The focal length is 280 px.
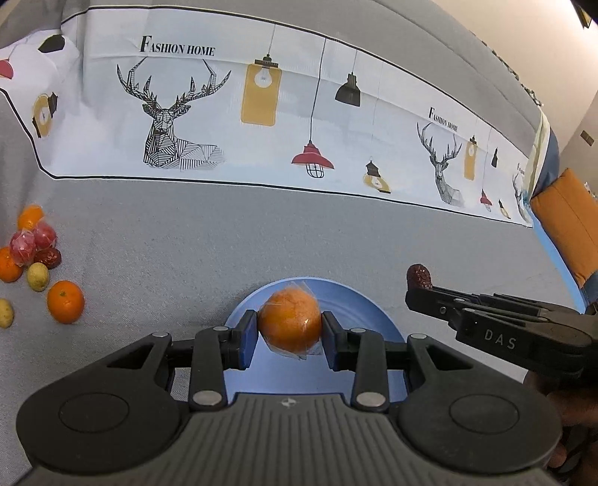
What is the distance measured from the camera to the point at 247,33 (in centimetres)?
35.6

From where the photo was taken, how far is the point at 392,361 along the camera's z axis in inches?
3.60

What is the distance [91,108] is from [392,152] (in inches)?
22.95

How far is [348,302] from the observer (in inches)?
11.51

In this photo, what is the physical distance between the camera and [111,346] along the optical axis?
0.191 metres

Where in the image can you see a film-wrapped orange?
(290,322)

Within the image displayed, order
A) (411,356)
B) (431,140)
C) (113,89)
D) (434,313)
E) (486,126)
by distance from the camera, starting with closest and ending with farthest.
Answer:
(411,356)
(434,313)
(113,89)
(431,140)
(486,126)

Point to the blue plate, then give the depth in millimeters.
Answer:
[358,299], 292 millimeters

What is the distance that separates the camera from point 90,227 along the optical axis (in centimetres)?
25.1

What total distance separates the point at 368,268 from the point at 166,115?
1.252 ft

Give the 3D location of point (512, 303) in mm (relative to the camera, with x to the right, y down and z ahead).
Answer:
(175, 42, 165)

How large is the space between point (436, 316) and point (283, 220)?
0.765 ft

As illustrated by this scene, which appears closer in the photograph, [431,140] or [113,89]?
[113,89]

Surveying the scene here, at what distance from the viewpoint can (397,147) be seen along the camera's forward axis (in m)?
0.539

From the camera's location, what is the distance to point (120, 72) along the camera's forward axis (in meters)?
0.310

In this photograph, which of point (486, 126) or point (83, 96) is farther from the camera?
point (486, 126)

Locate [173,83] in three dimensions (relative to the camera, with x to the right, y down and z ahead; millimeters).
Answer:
(-190, -267, 360)

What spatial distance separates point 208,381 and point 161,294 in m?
0.204

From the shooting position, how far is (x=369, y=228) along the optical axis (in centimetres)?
41.5
